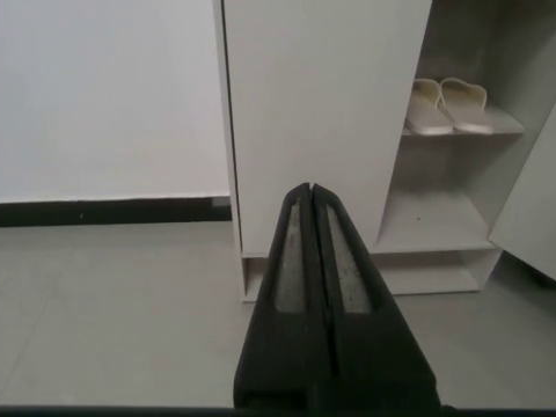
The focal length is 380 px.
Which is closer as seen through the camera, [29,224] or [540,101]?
[540,101]

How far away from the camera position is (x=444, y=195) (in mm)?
768

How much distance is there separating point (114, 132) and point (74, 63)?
139 mm

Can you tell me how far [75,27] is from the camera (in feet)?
2.09

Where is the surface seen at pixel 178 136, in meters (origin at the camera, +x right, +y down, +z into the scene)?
(-0.200, -0.146, 0.771)

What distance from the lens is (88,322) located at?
2.308 feet

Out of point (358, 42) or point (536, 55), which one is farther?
point (536, 55)

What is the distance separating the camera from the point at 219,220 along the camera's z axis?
2.922ft

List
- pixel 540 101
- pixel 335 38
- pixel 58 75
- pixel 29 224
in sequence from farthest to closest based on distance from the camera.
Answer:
pixel 29 224 → pixel 58 75 → pixel 540 101 → pixel 335 38

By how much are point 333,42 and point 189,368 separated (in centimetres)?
54.7

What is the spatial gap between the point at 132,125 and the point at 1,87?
0.760 feet

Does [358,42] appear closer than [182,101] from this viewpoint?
Yes

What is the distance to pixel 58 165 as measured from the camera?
794mm

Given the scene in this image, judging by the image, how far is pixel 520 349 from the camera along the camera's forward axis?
2.198 feet

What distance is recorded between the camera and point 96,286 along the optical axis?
762 millimetres

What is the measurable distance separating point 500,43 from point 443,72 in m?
0.10

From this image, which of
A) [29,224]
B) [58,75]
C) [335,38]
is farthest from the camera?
[29,224]

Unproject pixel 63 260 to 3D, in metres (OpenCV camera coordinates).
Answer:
(-0.460, 0.111, 0.811)

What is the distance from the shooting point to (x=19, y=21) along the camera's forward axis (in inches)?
24.73

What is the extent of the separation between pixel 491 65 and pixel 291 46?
1.486 ft

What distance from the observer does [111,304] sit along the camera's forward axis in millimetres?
732

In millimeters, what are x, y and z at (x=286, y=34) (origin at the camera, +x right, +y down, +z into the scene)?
(9, -189, 414)

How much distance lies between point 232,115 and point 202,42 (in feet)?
0.91
